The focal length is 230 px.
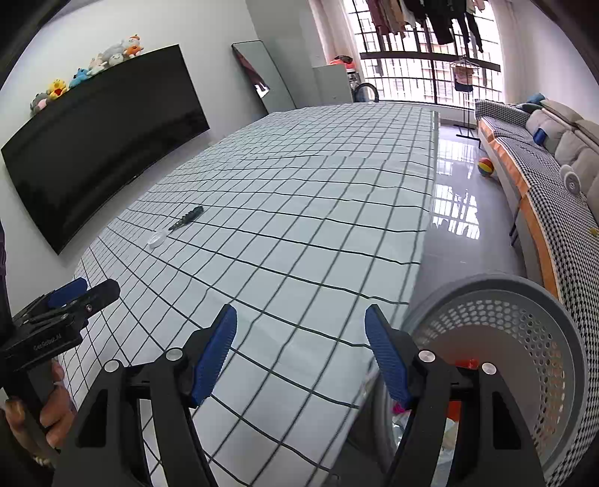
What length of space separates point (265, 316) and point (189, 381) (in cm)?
14.4

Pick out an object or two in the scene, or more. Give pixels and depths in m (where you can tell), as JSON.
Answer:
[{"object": "coloured ball", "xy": [486, 166], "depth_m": 1.422}, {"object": "grey perforated basket", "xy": [524, 337]}, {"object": "lid", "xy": [157, 238], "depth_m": 0.360}, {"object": "glossy floor aisle", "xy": [457, 210], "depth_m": 1.296}]

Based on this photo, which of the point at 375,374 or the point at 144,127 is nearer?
the point at 375,374

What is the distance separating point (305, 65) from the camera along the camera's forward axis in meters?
1.700

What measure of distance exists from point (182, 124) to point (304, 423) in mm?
1800

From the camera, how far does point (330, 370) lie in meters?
0.156

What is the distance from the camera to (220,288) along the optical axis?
9.67 inches

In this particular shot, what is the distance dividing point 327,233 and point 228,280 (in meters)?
0.127

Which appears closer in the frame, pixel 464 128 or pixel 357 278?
pixel 357 278

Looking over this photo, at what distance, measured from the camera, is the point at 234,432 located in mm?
133

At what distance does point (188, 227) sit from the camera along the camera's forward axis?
14.50 inches

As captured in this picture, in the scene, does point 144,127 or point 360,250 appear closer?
point 360,250

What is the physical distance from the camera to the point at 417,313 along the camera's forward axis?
19.8cm

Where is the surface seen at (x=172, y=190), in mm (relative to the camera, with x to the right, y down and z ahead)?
(-362, -183, 558)

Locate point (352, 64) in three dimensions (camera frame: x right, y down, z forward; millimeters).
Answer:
(762, -2801, 2446)

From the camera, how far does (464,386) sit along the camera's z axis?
5.7 cm

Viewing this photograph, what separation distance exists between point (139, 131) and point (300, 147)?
1.295 m

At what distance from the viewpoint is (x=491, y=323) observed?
0.221 meters
